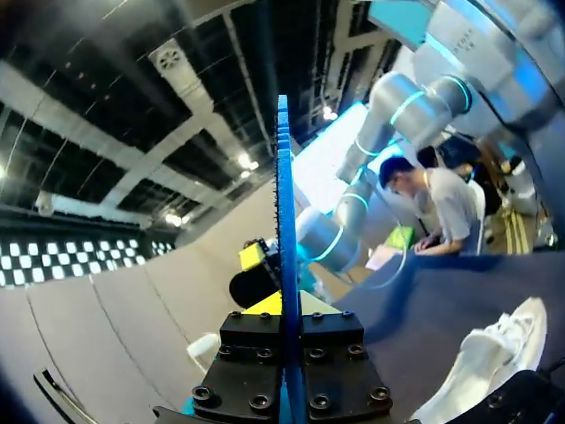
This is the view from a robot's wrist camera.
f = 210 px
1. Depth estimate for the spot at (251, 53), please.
Its depth is about 3.842 m.
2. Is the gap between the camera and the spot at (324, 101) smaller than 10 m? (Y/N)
Y.
